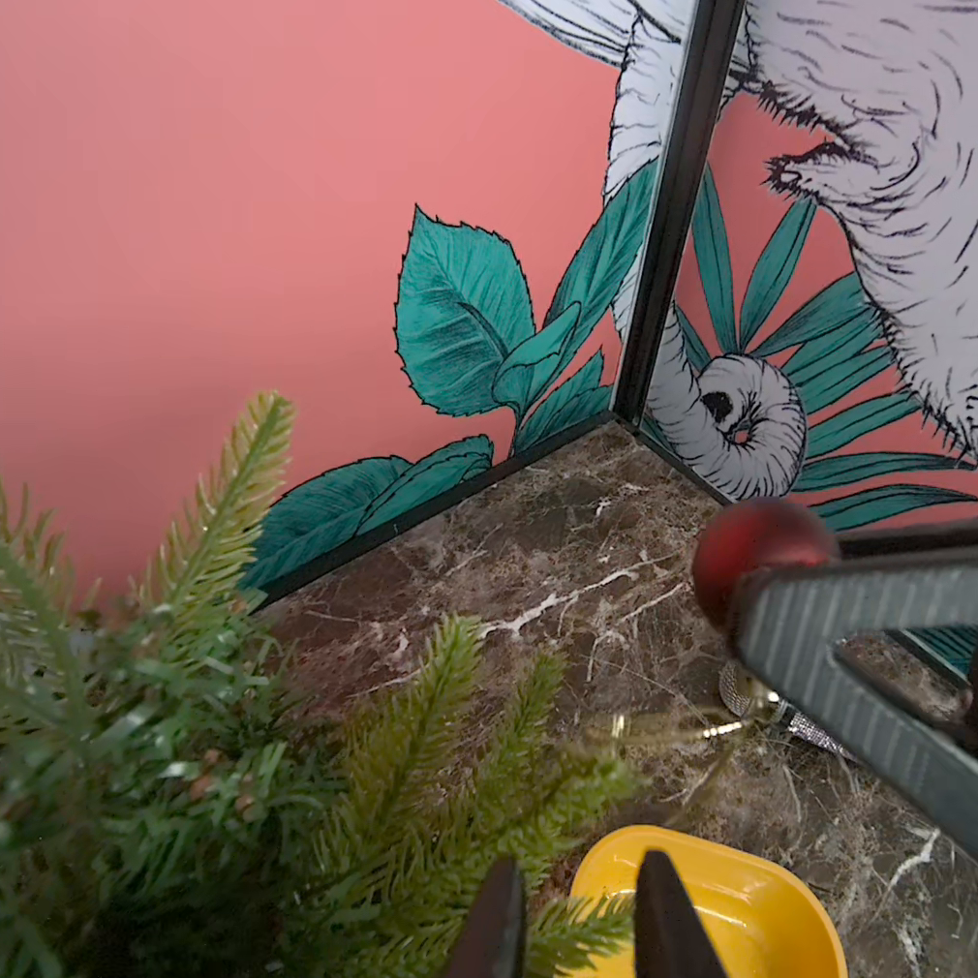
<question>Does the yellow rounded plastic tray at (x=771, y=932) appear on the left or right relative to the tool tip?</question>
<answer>Right, as far as I can tell.</answer>
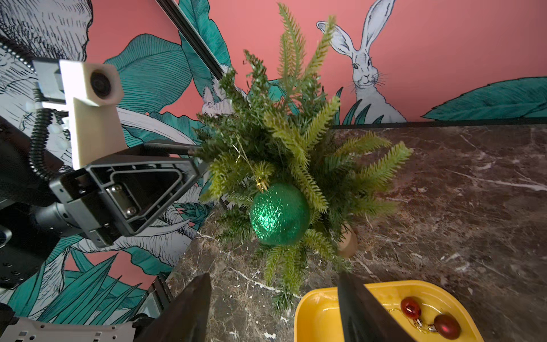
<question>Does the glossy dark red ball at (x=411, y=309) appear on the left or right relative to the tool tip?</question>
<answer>Right, as far as I can tell.</answer>
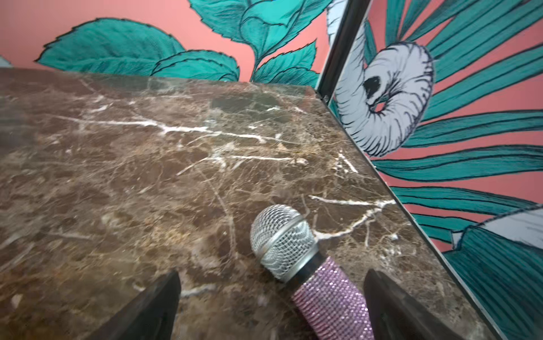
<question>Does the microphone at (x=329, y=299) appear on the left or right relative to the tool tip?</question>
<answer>Right, as far as I can tell.</answer>
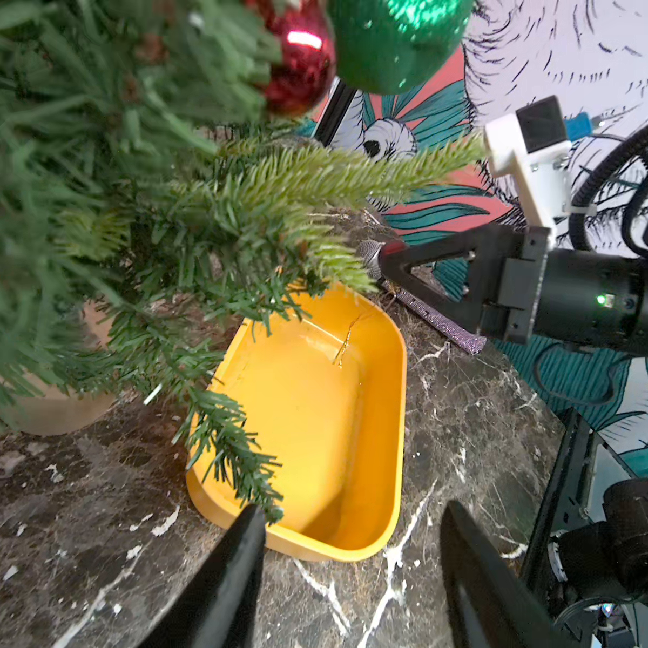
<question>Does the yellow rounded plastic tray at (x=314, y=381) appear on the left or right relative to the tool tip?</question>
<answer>Left, as far as I can tell.</answer>
